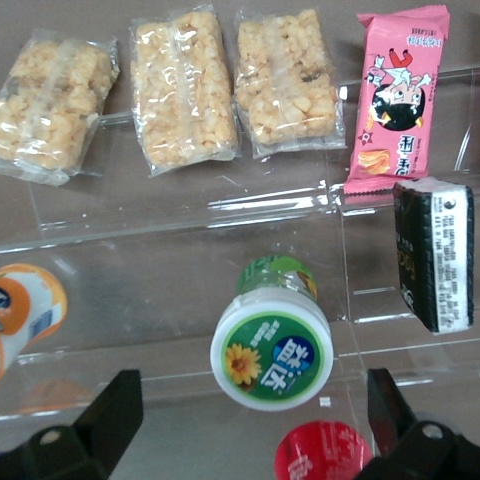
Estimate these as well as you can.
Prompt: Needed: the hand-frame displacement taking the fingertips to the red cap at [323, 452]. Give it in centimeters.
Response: right: 2.9 centimeters; down: 4.8 centimeters; forward: 1.8 centimeters

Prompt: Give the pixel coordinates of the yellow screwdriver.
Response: I can't spot any yellow screwdriver.

